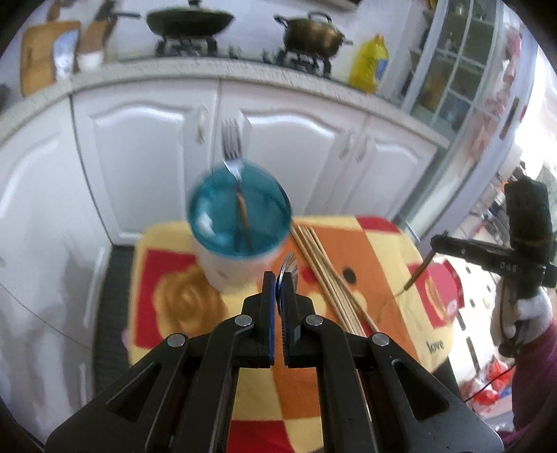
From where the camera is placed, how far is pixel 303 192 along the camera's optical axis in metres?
0.763

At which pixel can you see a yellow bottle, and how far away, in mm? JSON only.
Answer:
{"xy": [370, 62], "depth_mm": 750}

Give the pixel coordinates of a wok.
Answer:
(189, 21)

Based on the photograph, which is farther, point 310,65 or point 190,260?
point 310,65

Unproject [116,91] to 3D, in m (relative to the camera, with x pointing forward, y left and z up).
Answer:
(0.350, 0.406, 0.348)

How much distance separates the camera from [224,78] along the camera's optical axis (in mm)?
422

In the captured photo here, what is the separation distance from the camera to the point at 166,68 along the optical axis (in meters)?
0.345

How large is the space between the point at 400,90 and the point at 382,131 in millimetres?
750

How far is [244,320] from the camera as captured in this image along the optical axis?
0.079 m

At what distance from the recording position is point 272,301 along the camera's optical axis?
9.4 centimetres

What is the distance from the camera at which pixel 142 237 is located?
12.60 inches

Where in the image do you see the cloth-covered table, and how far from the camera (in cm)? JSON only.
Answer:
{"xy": [376, 251], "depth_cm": 42.9}

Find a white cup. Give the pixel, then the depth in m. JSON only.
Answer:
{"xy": [226, 268], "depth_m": 0.224}

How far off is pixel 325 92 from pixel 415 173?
0.600 meters

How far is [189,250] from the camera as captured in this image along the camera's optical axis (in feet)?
1.075

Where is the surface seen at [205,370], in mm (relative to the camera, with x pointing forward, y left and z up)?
(51, 21, -43)

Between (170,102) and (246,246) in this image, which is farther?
(170,102)

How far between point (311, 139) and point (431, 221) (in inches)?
33.28

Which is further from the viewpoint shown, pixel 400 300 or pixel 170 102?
pixel 170 102

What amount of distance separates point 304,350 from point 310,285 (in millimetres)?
279

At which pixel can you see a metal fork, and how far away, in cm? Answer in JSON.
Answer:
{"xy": [231, 146], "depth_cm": 24.5}

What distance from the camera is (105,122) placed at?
39.9 cm

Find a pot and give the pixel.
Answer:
[313, 33]
